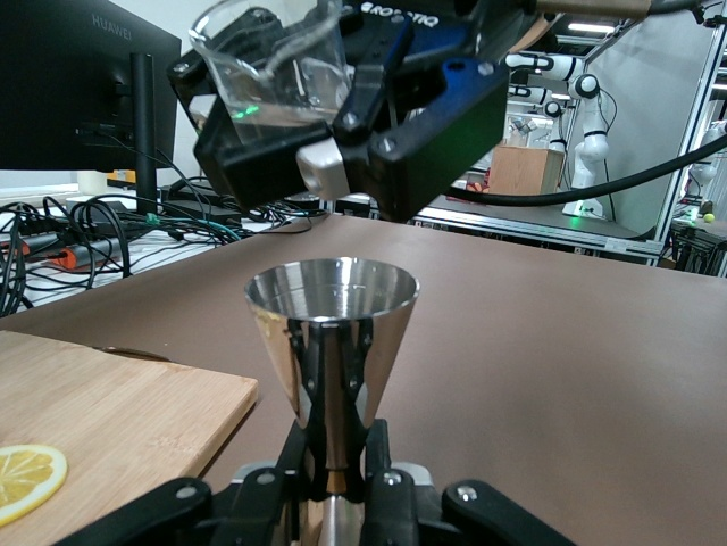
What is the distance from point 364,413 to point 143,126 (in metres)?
0.960

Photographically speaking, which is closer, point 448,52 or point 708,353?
point 448,52

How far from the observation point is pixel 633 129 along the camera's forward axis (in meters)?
2.286

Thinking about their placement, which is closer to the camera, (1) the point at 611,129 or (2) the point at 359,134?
(2) the point at 359,134

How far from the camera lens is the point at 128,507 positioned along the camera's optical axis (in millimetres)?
103

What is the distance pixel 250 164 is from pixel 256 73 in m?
0.033

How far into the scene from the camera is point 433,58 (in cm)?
18.3

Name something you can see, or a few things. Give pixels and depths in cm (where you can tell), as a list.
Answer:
- jigger (329, 324): 9.8 cm
- beaker (273, 64)

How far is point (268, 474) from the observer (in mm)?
119

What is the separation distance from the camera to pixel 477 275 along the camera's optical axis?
0.863 m

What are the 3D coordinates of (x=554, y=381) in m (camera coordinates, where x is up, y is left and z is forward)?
(-0.110, -0.199, 0.465)

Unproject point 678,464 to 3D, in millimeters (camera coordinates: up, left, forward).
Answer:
(-149, -249, 349)

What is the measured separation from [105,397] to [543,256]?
107.7 centimetres

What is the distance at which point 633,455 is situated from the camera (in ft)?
1.161

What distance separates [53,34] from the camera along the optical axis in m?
0.735

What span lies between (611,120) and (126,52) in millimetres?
2343

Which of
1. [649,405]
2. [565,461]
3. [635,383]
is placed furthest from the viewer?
[635,383]

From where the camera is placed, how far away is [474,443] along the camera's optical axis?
13.56 inches
